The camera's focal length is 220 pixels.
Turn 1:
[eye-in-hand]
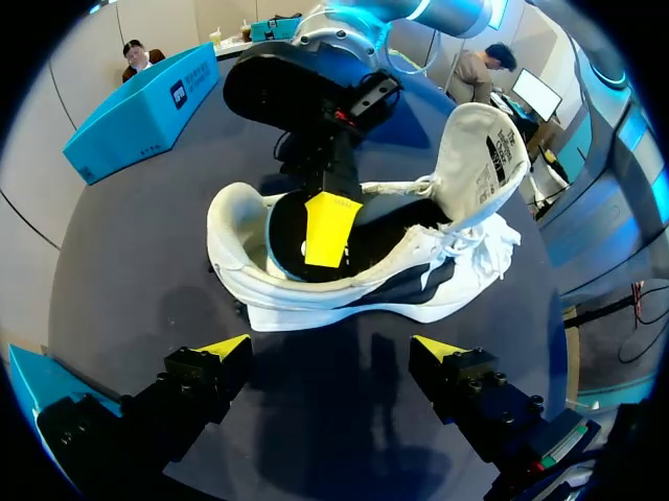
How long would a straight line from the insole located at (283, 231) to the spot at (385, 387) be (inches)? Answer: 6.3 inches
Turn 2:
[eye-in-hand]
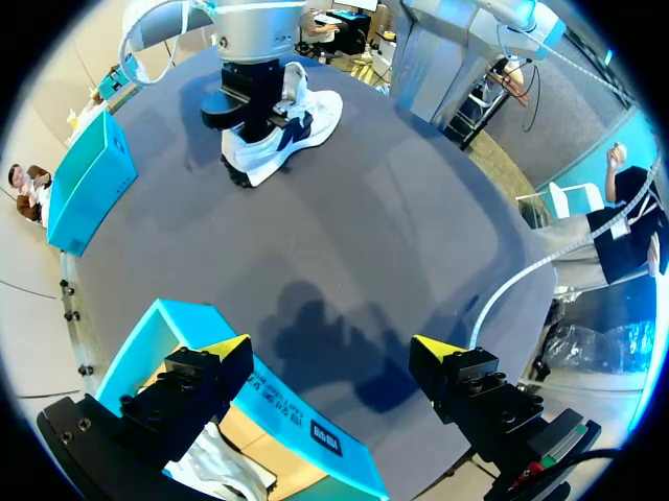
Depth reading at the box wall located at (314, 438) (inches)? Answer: 7.8 inches
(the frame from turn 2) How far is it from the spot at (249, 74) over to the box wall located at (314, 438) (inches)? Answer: 17.4 inches
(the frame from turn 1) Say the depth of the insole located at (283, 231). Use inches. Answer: 4.8 inches
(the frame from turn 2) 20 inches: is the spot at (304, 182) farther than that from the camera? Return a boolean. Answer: false
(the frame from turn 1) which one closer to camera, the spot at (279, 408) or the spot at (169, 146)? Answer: the spot at (279, 408)
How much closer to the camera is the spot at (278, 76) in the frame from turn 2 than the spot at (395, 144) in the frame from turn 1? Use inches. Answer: 3.5 inches
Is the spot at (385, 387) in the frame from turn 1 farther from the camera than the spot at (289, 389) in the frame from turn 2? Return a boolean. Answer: false
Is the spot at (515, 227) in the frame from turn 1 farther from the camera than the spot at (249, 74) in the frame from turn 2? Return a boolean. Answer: true
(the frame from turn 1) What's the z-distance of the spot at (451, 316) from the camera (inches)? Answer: 7.8 inches
